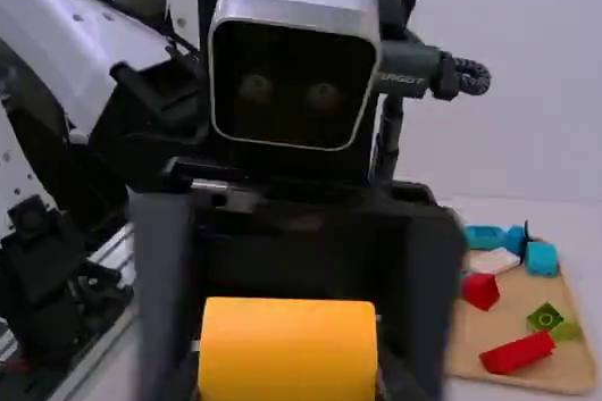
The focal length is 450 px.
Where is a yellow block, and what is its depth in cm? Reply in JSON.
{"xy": [286, 376], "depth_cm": 7.7}
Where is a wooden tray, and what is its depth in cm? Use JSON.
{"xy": [567, 373], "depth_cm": 44.0}
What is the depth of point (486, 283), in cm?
52.4
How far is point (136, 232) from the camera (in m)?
0.142
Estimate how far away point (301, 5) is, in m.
0.106
